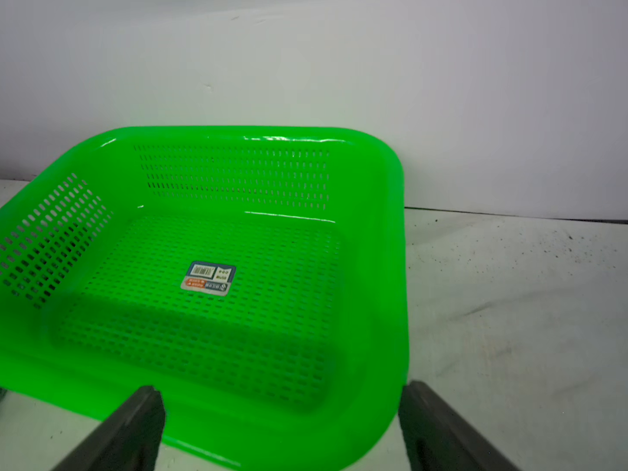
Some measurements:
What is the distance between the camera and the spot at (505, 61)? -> roughly 0.256 m
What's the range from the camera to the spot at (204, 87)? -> roughly 0.302 m
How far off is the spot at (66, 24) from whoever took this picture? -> roughly 0.271 m
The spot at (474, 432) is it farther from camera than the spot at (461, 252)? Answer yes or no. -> no
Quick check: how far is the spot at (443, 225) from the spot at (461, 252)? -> roughly 0.037 m
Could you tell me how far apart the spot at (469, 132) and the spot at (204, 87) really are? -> roughly 0.272 m
